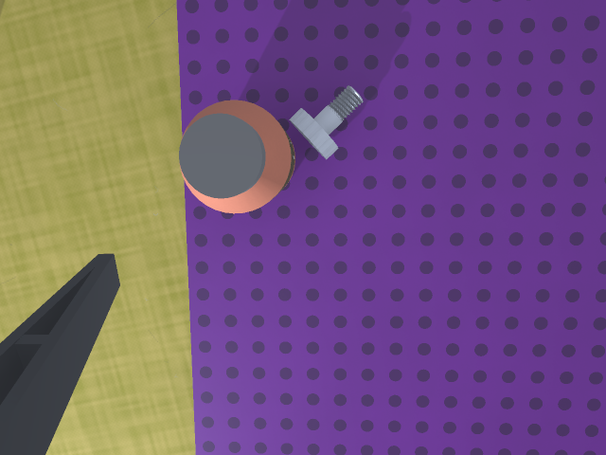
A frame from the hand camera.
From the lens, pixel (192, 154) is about 16.4 cm away.
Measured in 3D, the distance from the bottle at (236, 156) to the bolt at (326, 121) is 8.8 cm.
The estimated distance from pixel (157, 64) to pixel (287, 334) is 17.2 cm.
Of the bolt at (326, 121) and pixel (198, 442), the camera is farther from pixel (198, 442).
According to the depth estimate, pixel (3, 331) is 27.9 cm from the camera.
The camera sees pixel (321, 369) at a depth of 27.8 cm.
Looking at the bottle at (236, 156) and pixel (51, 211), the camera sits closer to the bottle at (236, 156).
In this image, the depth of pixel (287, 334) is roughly 27.5 cm.
